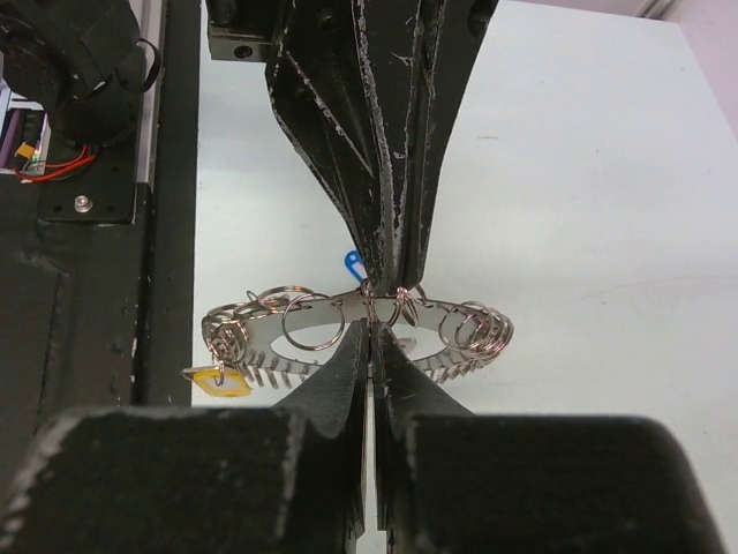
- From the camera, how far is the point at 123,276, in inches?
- Relative to the camera, the point at 123,276 sits at a depth of 14.5 in.
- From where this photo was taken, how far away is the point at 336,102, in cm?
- The point at 336,102 has a depth from the camera of 13.3 cm.
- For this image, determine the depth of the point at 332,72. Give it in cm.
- The depth of the point at 332,72 is 13.1 cm.
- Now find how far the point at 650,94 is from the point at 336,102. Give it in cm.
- The actual distance between the point at 336,102 and the point at 650,94 is close to 65.4 cm.
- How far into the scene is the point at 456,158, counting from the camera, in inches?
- From the lens, the point at 456,158 is about 19.6 in away.
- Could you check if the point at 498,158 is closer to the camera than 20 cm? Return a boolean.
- False
